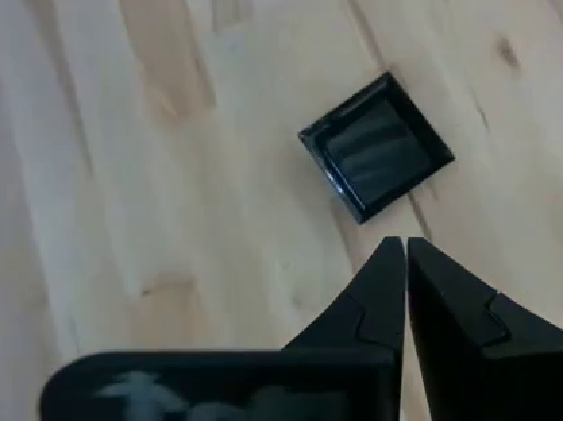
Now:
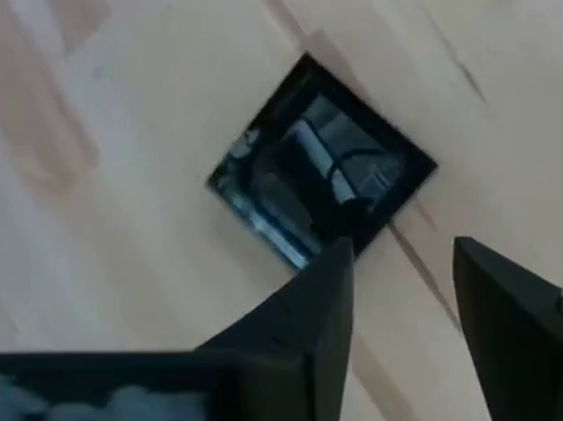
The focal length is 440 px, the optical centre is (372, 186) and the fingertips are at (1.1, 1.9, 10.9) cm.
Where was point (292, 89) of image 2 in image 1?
[370, 92]
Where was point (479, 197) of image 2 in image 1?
[472, 187]
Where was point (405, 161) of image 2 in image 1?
[431, 153]
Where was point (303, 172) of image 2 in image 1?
[362, 148]
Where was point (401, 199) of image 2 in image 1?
[422, 177]
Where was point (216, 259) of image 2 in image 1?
[287, 191]
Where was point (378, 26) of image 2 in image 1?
[434, 70]
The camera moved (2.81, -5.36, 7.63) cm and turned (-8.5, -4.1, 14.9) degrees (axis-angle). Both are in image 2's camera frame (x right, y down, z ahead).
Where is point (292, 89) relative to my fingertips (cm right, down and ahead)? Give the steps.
Match in image 1: (370, 92)
Lens distortion: small
Without the rotation = (370, 92) rotated by (8.5, 4.1, -14.9) degrees = (368, 21)
Parallax in x = 368 - 292 = 76 px
Pixels from centre = 368 - 372 = -4 px
Depth = (focal length * move right - pixels from centre * move ahead) / parallax = (440 * 2.81 - (-4) * 7.63) / 76 = (1236.4 - (-30.52)) / 76 = 1266.92 / 76 = 16.7 cm
Right of the camera = (x - centre x) * depth / focal length = (292 - 372) * 16.7 / 440 = -3.0 cm
Down from the camera = (y - centre y) * depth / focal length = (89 - 186) * 16.7 / 440 = -3.7 cm
Offset = (right, down, depth) - fingertips = (-3.0, -3.7, 16.7) - (1.1, 1.9, 10.9) = (-4.1, -5.6, 5.8) cm
Between the fingers? no
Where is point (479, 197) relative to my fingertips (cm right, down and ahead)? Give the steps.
Match in image 1: (472, 187)
Lens distortion: small
Without the rotation = (472, 187) rotated by (8.5, 4.1, -14.9) degrees = (495, 90)
Parallax in y = 90 - 197 = -107 px
Pixels from centre = 90 - 186 = -96 px
Depth = (focal length * move down - pixels from centre * move ahead) / parallax = (440 * (-5.36) - (-96) * 7.63) / (-107) = (-2358.4 - (-732.48)) / (-107) = -1625.92 / (-107) = 15.2 cm
Right of the camera = (x - centre x) * depth / focal length = (479 - 372) * 15.2 / 440 = 3.7 cm
Down from the camera = (y - centre y) * depth / focal length = (197 - 186) * 15.2 / 440 = 0.4 cm
Offset = (right, down, depth) - fingertips = (3.7, 0.4, 15.2) - (1.1, 1.9, 10.9) = (2.6, -1.5, 4.3) cm
Between the fingers? no
